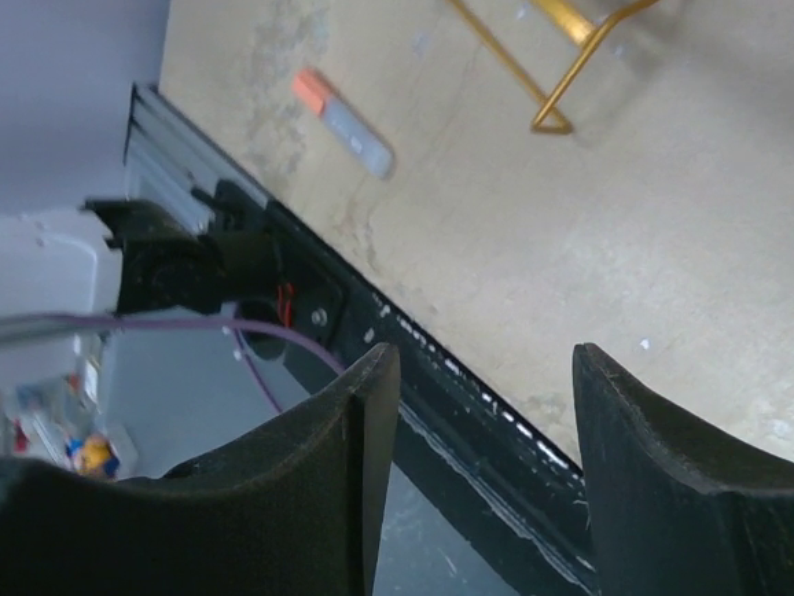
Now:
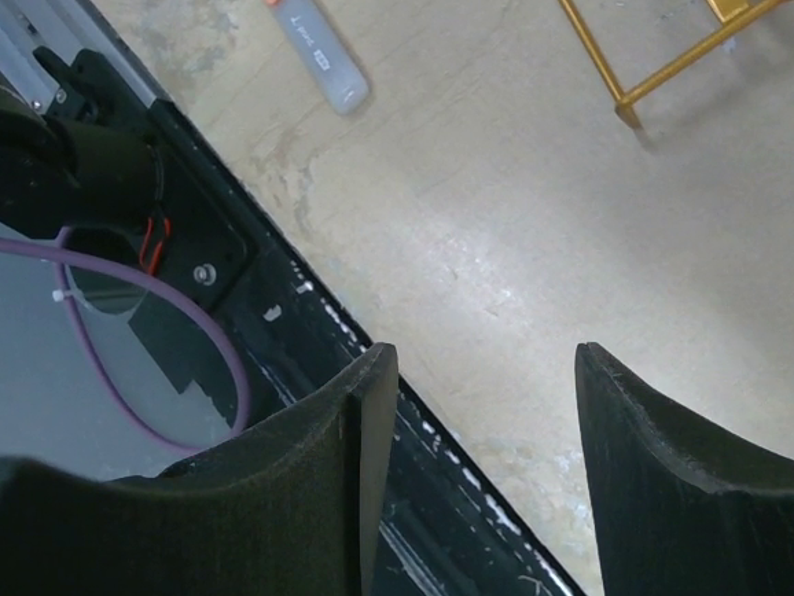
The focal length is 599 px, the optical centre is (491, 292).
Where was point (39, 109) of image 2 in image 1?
[198, 230]
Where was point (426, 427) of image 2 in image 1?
[485, 398]
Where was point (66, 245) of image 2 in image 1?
[235, 316]
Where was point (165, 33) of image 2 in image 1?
[264, 153]
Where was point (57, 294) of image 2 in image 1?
[237, 354]
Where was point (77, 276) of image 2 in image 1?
[247, 338]
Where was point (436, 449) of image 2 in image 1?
[495, 413]
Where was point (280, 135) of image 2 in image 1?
[347, 204]
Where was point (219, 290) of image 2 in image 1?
[330, 327]
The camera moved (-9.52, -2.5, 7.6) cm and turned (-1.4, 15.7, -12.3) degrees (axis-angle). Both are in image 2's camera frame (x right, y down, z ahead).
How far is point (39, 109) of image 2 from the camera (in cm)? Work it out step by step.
In image 1: (198, 230)
Lens distortion: too large to triangulate
Depth by eye: about 42.5 cm
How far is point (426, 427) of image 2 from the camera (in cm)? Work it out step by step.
In image 1: (485, 398)
Lens distortion: small
Corrected for the turn = (485, 398) rotated by (1.4, -15.7, 12.3) degrees = (295, 366)
Shift in x = 295 - 426 = -131 px
Pixels from centre = 295 - 491 = -196 px
Depth = (focal length * move right - pixels from centre * move ahead) / shift = (599 * (-9.52) - (-196) * 7.6) / (-131) = (-5702.48 - (-1489.6)) / (-131) = -4212.88 / (-131) = 32.2 cm
